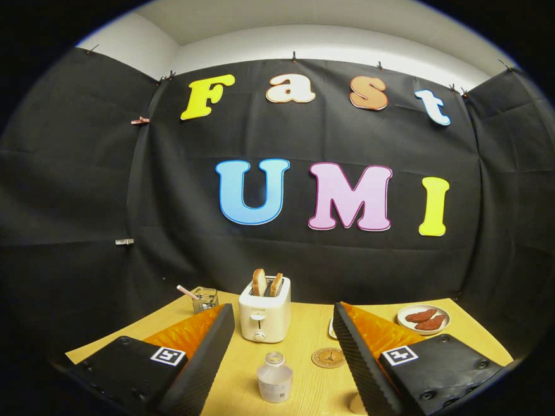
The spot at pixel (182, 314) lies at roughly 56.2 centimeters from the camera.
Between the spot at pixel (207, 184) and the spot at pixel (307, 348), the nearer to the camera turns out to be the spot at pixel (307, 348).
From the viewpoint of this photo, the spot at pixel (239, 128) is 81.7 centimeters away.
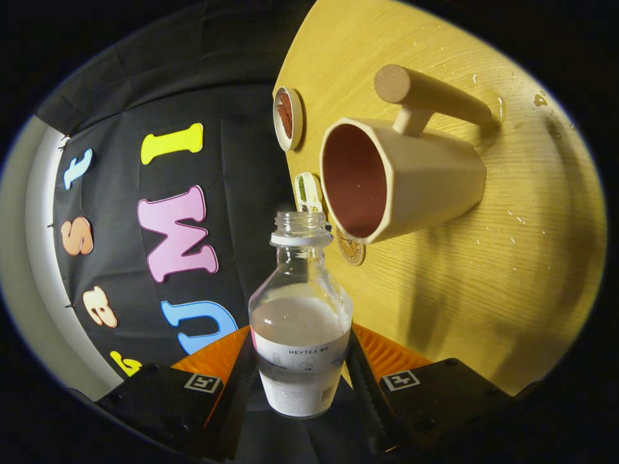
The spot at pixel (327, 343) lies at roughly 9.4 centimeters from the camera.
From the viewpoint of this photo, the spot at pixel (387, 107) is 19.4 centimeters away.
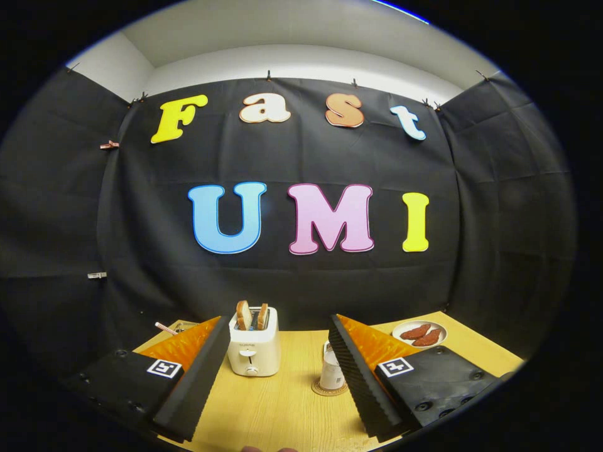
The spot at pixel (196, 203) lies at roughly 69.3 centimeters from the camera.
From the viewpoint of this photo, the spot at pixel (285, 140) is 76.4 centimeters away.
